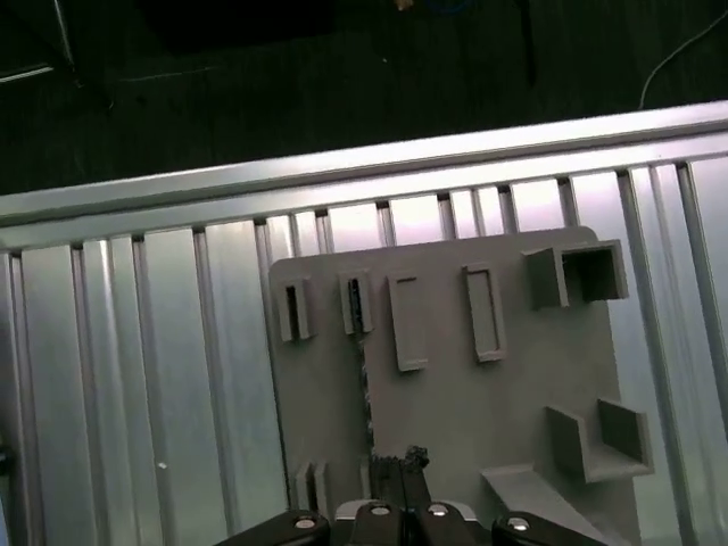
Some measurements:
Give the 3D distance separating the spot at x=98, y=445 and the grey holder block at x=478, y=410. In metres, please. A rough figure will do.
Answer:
approximately 0.23 m
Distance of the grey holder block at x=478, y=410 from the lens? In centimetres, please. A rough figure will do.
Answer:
approximately 27 cm
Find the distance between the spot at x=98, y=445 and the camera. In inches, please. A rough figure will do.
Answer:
approximately 11 in
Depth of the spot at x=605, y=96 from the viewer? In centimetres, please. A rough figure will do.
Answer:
approximately 111 cm
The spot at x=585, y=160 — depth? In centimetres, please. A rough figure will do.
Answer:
approximately 29 cm
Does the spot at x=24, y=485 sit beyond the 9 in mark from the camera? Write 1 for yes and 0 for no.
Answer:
1
